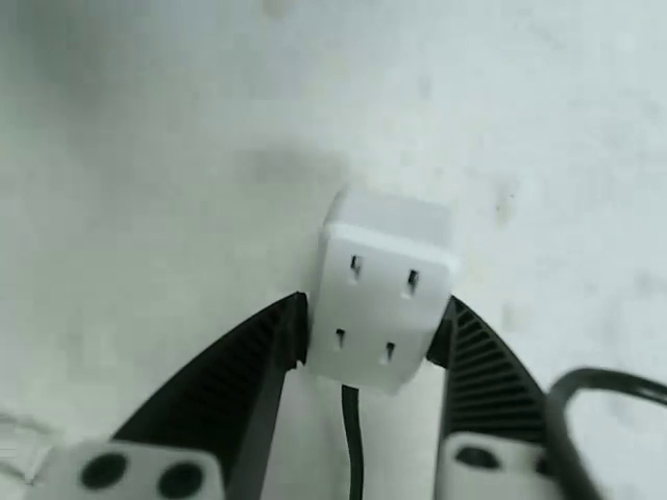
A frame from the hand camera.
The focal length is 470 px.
depth to point (223, 429) - 8 cm
the white outlet socket @ (383, 303) distance from lens - 12 cm
viewer distance to point (474, 360) - 10 cm
estimated 3D distance, the white outlet socket @ (383, 303) to point (446, 260) - 2 cm
deeper of point (626, 433) and point (191, 470) - Point (626, 433)
